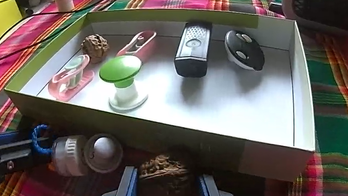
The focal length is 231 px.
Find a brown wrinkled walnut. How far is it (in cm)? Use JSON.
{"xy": [164, 173], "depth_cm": 11.2}
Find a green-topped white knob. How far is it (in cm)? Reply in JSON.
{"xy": [120, 74], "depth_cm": 16.3}
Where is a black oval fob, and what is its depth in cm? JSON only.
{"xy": [244, 49], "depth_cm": 18.4}
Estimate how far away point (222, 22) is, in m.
0.212
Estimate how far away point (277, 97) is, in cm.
16.7
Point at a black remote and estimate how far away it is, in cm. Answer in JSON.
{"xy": [193, 48], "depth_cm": 18.6}
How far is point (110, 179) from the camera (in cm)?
14.5
